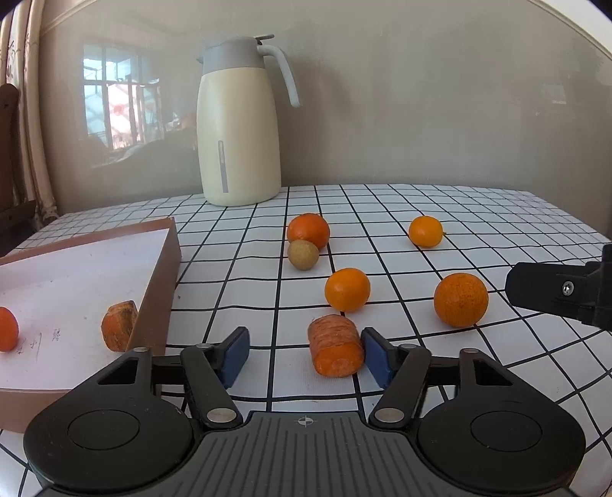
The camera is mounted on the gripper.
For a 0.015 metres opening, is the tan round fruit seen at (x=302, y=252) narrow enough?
no
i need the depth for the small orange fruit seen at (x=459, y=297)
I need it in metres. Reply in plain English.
It's about 0.164 metres away.
